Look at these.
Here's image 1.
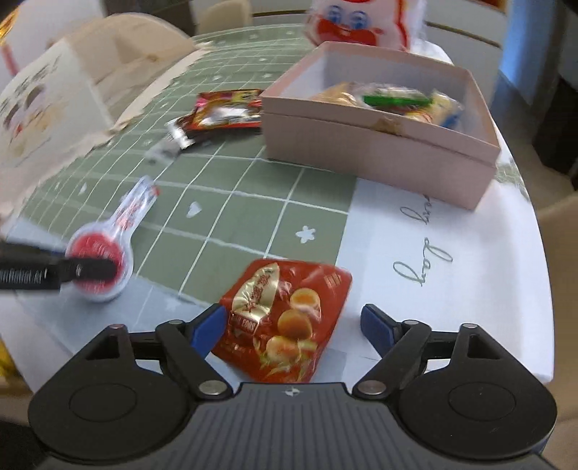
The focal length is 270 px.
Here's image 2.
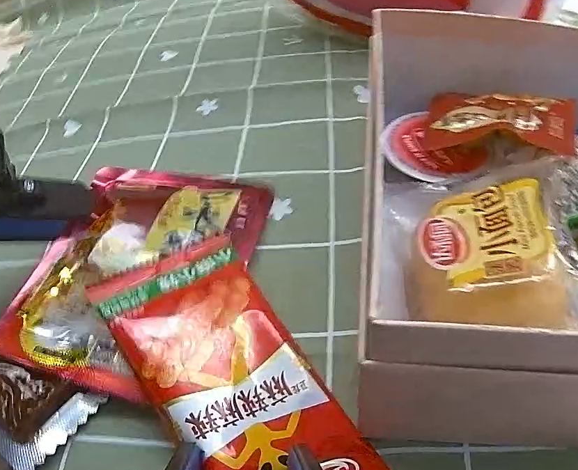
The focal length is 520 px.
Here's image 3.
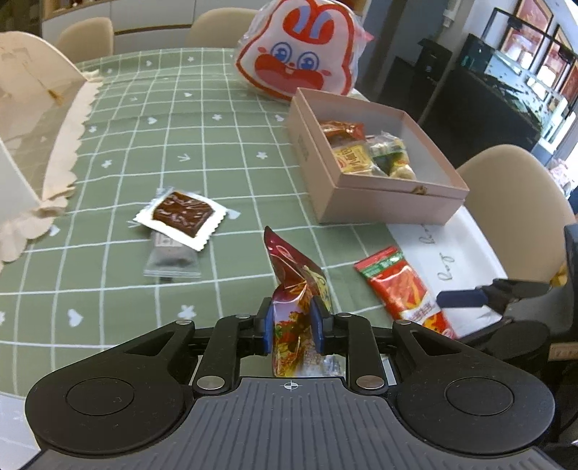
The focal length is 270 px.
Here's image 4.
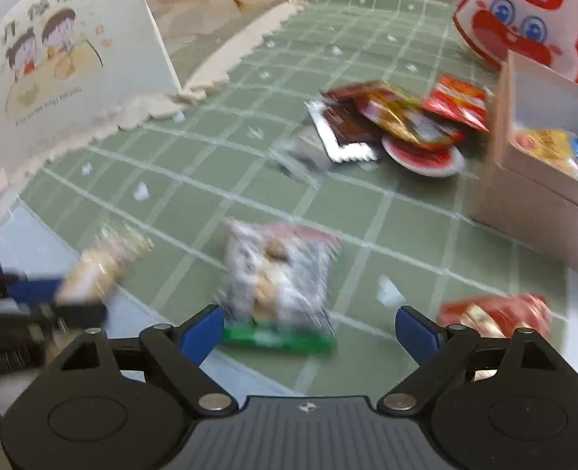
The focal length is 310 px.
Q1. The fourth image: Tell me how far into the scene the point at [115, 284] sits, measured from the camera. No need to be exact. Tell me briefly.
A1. Close to 193 millimeters.

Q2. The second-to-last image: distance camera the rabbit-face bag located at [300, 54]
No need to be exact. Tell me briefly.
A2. 371 millimeters, roughly.

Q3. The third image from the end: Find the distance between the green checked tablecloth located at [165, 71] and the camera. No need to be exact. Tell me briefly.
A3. 379 millimeters, roughly.

